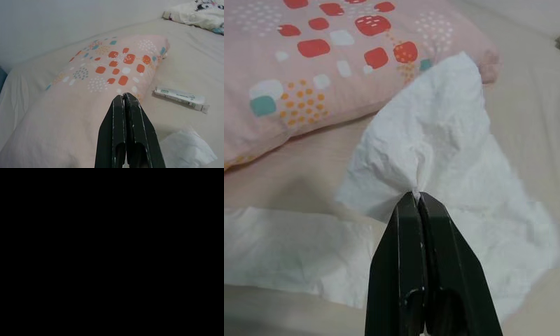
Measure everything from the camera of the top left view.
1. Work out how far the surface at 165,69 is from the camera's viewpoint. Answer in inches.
22.0 in
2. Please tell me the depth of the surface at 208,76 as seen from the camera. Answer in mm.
517 mm
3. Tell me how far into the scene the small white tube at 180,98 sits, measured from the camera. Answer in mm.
436 mm
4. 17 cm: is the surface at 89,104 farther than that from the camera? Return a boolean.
true
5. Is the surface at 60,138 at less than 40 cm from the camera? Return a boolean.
true
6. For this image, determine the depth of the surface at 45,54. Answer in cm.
85.2 cm
